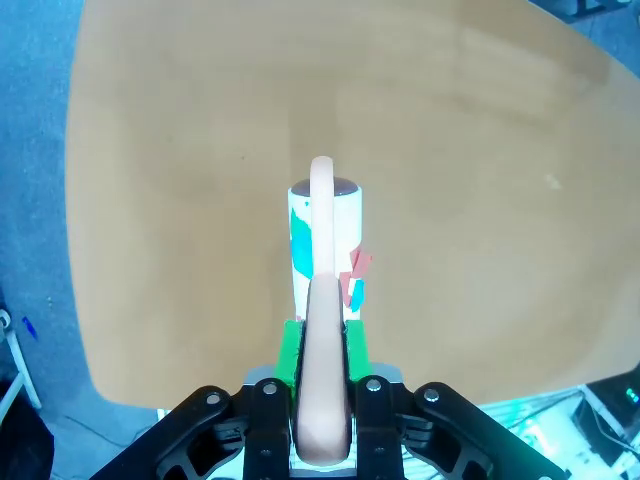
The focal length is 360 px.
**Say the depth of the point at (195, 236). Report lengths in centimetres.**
Its depth is about 36.0 cm.

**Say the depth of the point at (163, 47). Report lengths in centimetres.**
Its depth is about 28.9 cm.

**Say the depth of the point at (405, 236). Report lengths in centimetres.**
Its depth is about 39.7 cm.

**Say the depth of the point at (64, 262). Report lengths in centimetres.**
Its depth is about 120.0 cm.

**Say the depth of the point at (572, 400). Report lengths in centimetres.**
Its depth is about 75.1 cm.

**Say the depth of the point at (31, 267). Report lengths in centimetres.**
Its depth is about 117.9 cm.

